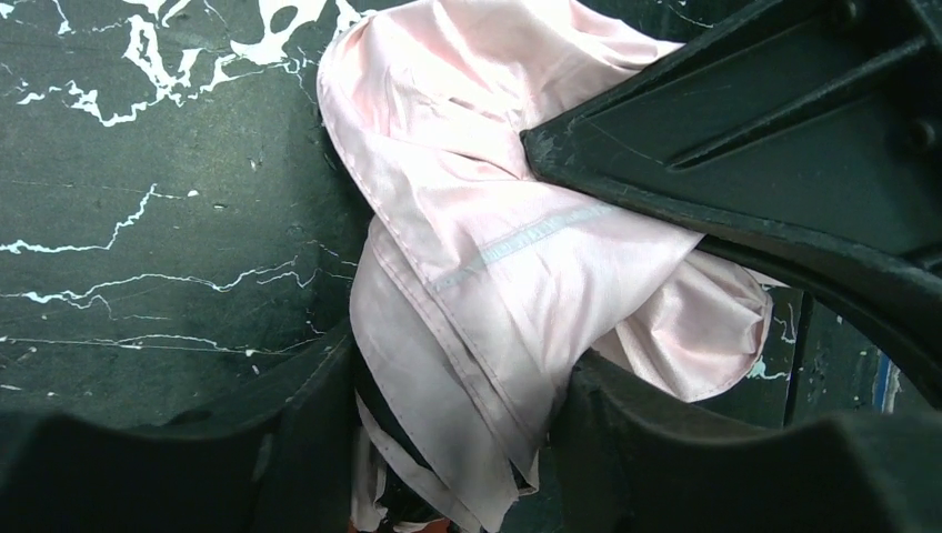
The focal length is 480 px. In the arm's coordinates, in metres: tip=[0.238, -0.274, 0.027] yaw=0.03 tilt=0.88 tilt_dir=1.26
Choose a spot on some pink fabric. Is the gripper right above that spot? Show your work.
Pink fabric: at (514, 272)
Where the gripper would land: (454, 328)
Error right in the image ~ -0.003 m
Error up in the image ~ 0.020 m
Image right, in the arm's axes = (cos(yaw), sin(yaw)) = (cos(0.03), sin(0.03)) = (1.000, 0.030)
Image up, in the arm's axes = (-sin(yaw), cos(yaw)) = (-0.030, 1.000)
Move = error right * image right + error up * image up = -0.003 * (1.000, 0.030) + 0.020 * (-0.030, 1.000) = (-0.004, 0.020) m
Target = tip + move = (0.238, -0.274) + (-0.004, 0.020) = (0.234, -0.254) m
Distance to move = sqrt((-0.004)**2 + 0.020**2) = 0.02040 m
Lined up (within 0.02 m)? 0.02040 >= 0.02, so no
